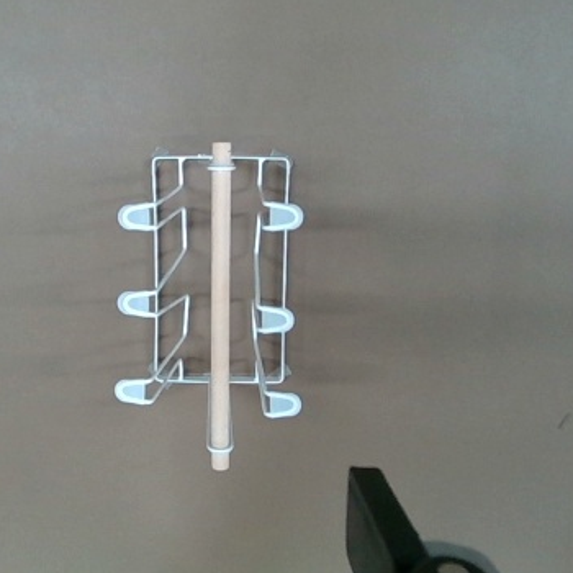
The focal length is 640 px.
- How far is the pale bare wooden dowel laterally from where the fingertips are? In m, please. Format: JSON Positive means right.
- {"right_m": 0.025}
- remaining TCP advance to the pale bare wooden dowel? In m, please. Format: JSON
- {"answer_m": 0.293}
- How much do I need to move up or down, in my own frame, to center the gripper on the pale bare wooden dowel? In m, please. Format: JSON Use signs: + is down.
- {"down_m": -0.119}
